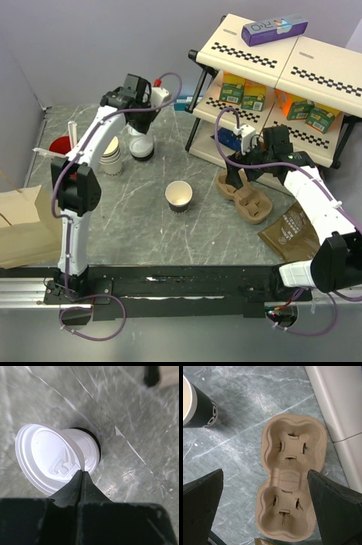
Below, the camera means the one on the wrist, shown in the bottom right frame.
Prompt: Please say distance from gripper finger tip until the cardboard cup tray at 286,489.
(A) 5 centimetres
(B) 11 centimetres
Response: (B)

